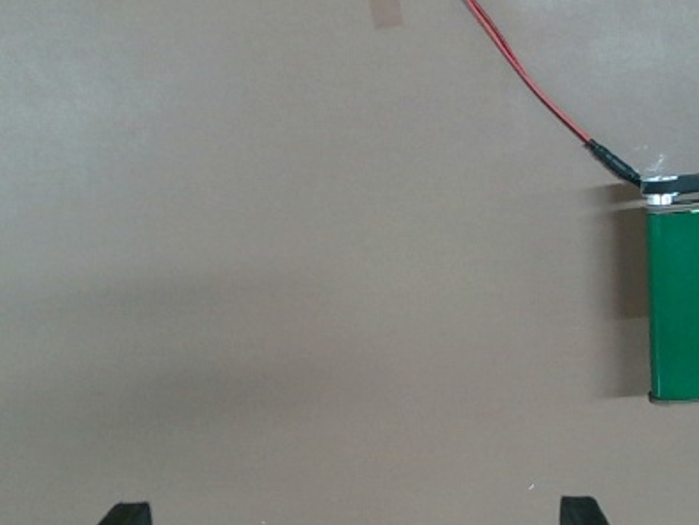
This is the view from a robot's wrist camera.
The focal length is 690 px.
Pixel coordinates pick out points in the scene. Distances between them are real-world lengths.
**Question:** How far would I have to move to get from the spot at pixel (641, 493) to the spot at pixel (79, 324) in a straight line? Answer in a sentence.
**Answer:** The straight-line distance between the spot at pixel (641, 493) and the spot at pixel (79, 324) is 52.7 centimeters.

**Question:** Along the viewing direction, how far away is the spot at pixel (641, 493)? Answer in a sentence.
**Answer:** The z-distance from the camera to the spot at pixel (641, 493) is 60.9 centimeters.

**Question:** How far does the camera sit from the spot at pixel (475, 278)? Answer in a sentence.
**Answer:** The spot at pixel (475, 278) appears at a camera distance of 58.7 centimeters.

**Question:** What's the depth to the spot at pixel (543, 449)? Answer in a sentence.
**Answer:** The spot at pixel (543, 449) sits 61.0 centimeters from the camera.

